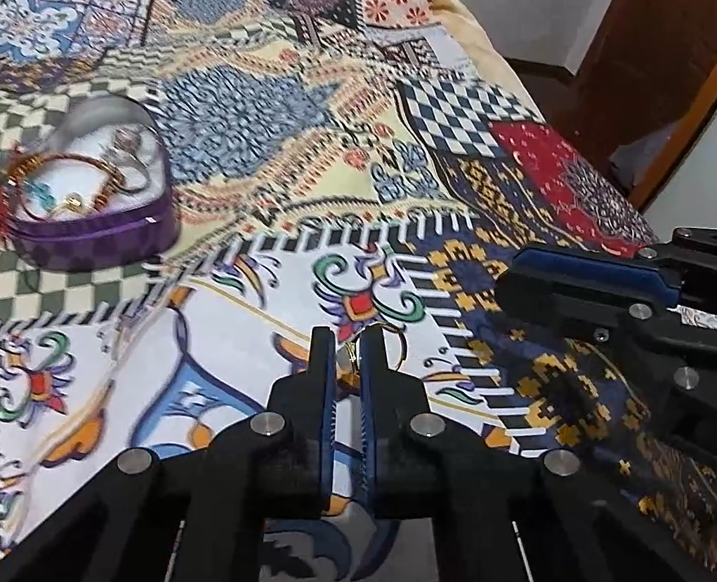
<question>Work out how far point (394, 13) is from the camera's viewpoint. [cm]</question>
<answer>56.1</answer>
<question>Farther one, point (257, 131) or point (584, 408)?</question>
<answer>point (257, 131)</answer>
<question>What's the distance from my viewpoint to point (274, 260) in cm?</question>
<answer>17.1</answer>
<question>What distance separates point (394, 13) from point (549, 354) in cm?</question>
<answer>60.1</answer>
<question>Compare the depth of point (666, 136) and point (549, 354); which is closer to the camera?</question>
<answer>point (549, 354)</answer>
